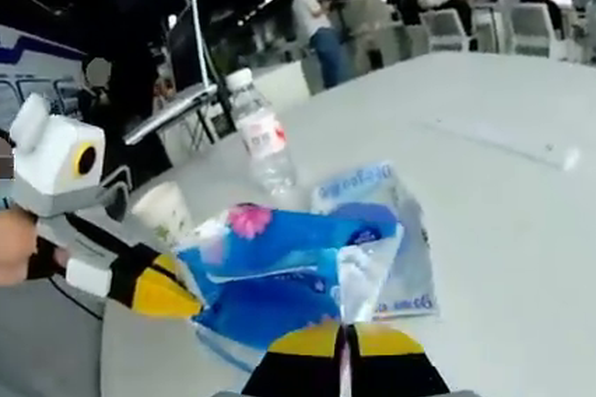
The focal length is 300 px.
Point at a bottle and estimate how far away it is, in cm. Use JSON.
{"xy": [259, 127], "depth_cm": 35.9}
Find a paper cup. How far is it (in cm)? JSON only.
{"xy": [162, 211], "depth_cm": 32.3}
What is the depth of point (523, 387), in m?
0.127
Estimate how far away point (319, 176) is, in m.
0.422
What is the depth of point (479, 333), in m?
0.172
